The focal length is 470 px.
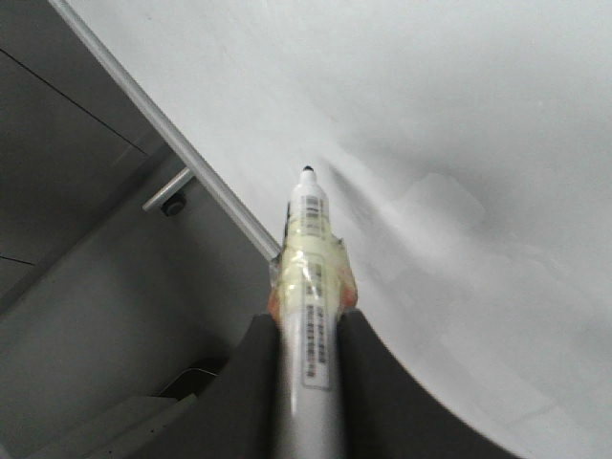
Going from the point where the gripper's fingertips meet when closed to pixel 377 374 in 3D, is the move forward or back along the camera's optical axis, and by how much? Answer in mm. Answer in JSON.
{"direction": "back", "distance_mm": 33}

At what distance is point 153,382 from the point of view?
1173 mm

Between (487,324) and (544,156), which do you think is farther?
(487,324)

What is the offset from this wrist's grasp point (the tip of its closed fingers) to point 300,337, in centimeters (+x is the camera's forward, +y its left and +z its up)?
(-1.4, 0.3, 0.6)

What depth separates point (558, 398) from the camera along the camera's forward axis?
0.543 feet

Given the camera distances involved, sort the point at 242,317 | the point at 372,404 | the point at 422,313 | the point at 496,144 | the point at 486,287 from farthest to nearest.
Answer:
the point at 242,317, the point at 422,313, the point at 486,287, the point at 496,144, the point at 372,404

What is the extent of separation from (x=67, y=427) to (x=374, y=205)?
1.301 meters

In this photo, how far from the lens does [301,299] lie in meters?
0.114

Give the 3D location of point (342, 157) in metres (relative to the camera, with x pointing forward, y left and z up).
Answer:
(0.200, -0.014, 0.027)

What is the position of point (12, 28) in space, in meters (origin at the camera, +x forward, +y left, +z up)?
(0.755, 0.476, 0.306)

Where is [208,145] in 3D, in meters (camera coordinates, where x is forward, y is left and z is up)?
(0.303, 0.065, 0.048)

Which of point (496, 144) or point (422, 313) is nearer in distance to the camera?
point (496, 144)

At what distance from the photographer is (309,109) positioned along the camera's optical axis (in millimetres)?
203

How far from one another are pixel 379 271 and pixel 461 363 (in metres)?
0.053

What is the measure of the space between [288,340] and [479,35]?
95 mm

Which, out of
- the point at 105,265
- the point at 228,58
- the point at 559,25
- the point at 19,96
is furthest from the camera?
the point at 105,265

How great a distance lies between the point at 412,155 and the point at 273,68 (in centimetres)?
8.1

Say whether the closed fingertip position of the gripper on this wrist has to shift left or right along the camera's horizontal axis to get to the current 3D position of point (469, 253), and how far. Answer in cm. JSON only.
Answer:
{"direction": "right", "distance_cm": 5.6}

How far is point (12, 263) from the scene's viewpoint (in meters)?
1.174

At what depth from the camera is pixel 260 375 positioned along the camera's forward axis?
0.278 feet

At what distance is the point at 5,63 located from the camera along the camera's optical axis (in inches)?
30.98

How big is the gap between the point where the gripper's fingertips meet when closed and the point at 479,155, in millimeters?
77

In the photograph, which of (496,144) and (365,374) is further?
(496,144)

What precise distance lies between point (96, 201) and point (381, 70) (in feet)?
3.957

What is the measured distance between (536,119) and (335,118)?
86mm

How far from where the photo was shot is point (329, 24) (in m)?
0.173

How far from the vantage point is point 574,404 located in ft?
0.530
